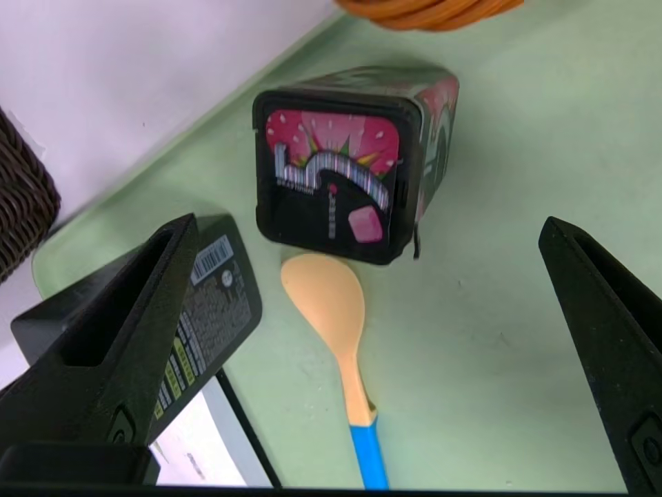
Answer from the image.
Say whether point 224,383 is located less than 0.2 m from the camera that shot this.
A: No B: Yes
A
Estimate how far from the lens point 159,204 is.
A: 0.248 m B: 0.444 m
A
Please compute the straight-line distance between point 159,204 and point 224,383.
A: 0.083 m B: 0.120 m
B
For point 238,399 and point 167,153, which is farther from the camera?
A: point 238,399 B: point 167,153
A
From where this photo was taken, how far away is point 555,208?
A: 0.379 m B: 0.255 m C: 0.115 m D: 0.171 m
D
